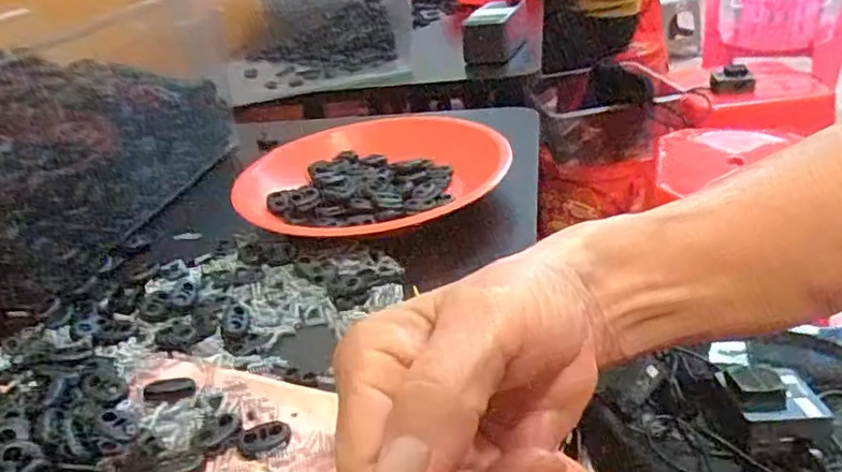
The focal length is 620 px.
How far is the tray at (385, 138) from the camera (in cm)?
44.6
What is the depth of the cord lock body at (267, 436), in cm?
25.9
